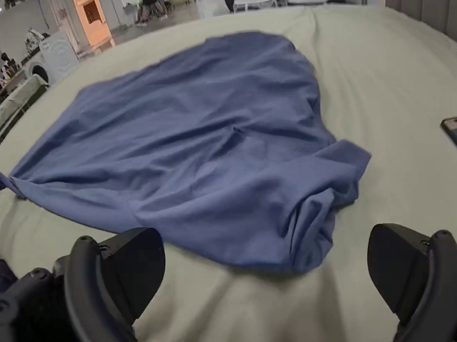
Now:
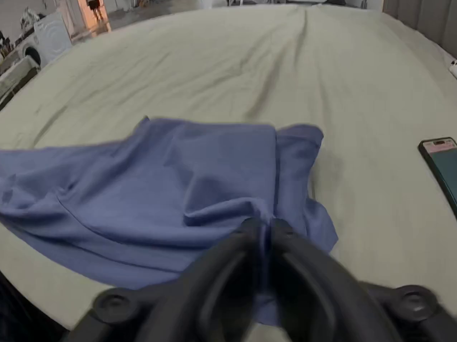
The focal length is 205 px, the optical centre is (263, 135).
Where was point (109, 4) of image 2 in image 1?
[112, 21]
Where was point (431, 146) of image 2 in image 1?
[452, 123]
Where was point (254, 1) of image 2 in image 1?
[258, 6]
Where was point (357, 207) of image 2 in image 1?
[397, 182]
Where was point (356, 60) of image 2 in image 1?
[371, 54]
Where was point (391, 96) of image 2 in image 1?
[409, 84]
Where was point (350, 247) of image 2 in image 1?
[397, 217]
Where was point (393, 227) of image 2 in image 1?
[430, 197]
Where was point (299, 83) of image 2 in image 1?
[323, 77]
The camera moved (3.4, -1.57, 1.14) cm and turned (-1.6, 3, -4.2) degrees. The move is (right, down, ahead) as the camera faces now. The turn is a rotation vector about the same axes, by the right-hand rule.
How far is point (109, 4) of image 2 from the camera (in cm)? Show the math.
In image 1: (112, 21)
Lens distortion: too large to triangulate
Depth by eye ≈ 466.0 cm
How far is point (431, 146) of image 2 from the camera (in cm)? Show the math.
In image 1: (452, 123)
Lens distortion: too large to triangulate
Depth by eye ≈ 20.8 cm
